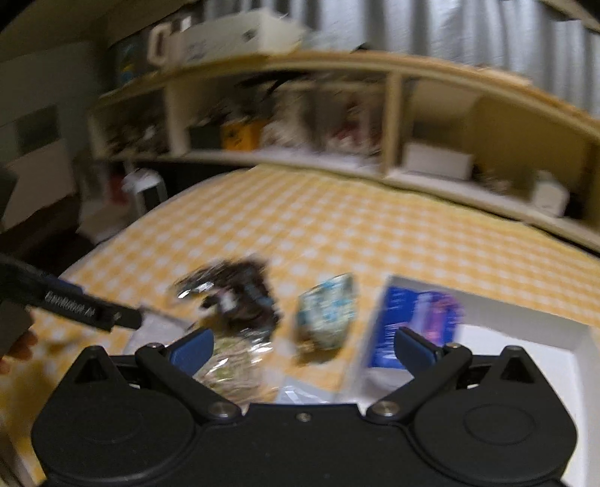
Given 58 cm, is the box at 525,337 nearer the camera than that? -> Yes.
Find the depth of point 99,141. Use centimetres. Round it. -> 105
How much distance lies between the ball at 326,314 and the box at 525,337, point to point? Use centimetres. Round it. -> 27
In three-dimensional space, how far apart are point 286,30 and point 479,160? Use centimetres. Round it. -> 66
